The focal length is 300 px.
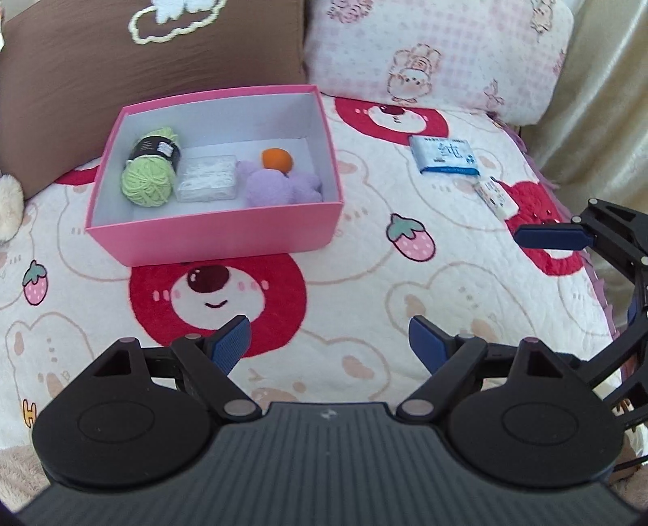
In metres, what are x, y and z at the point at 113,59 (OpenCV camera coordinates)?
(-0.316, -0.283, 0.296)

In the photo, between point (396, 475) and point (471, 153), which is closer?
point (396, 475)

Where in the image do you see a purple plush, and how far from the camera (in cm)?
(276,186), 37.4 cm

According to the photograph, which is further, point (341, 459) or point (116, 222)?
point (116, 222)

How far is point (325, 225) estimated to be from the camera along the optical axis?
1.082ft

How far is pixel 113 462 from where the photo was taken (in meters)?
0.04

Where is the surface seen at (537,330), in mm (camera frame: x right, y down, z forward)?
(312, 120, 357)

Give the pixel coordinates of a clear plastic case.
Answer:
(209, 178)

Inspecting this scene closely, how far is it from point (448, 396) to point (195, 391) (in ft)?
0.21

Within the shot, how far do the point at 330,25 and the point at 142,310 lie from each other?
1.652 feet

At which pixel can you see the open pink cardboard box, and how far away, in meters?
(211,239), 0.313 meters

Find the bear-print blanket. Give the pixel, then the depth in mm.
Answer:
(365, 291), 367 mm

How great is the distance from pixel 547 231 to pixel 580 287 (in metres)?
0.40

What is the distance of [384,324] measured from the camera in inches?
13.73

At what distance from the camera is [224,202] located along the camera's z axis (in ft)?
1.30

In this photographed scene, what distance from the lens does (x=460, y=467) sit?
4.0 centimetres

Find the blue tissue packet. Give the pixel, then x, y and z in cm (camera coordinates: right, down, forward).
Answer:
(446,156), at (20.2, -15.7, 46.6)

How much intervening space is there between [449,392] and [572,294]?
510 millimetres

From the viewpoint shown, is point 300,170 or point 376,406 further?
point 300,170

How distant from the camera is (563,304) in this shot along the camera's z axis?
0.38m

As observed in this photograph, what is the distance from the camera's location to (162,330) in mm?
310

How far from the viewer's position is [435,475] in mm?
40
